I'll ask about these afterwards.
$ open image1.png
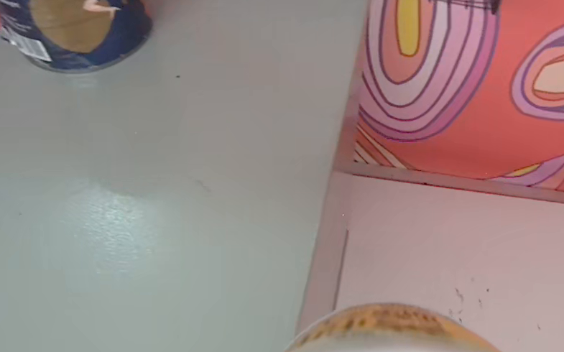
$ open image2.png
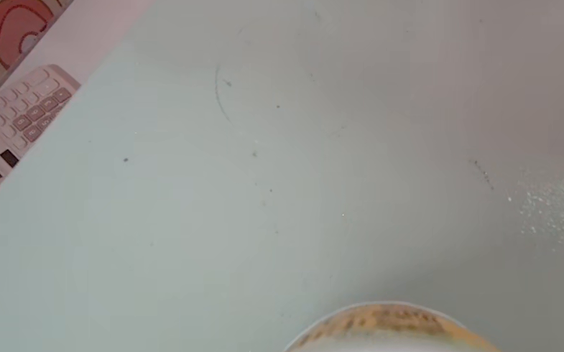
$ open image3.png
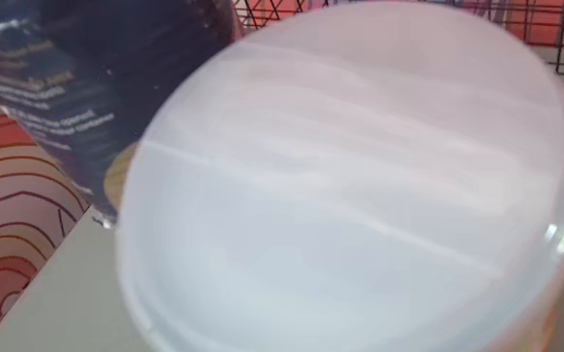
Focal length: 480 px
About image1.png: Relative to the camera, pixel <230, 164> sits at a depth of 10.2 inches.
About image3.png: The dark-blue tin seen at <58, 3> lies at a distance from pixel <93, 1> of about 0.3 inches.
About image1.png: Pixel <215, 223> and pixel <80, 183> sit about 2.7 inches from each other.
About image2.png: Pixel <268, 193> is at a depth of 6.8 inches.
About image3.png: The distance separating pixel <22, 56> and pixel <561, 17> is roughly 14.0 inches.
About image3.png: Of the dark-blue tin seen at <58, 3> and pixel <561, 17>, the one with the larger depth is pixel <561, 17>.
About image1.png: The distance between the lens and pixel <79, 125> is 11.0 inches.
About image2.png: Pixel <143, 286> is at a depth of 6.6 inches.
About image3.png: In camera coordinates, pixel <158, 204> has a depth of 3.0 inches.
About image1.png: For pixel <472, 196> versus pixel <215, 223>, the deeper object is pixel <472, 196>.
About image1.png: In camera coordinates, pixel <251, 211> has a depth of 9.5 inches.
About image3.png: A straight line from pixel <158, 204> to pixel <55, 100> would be 2.9 inches long.
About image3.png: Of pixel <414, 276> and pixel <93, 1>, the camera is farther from pixel <93, 1>.
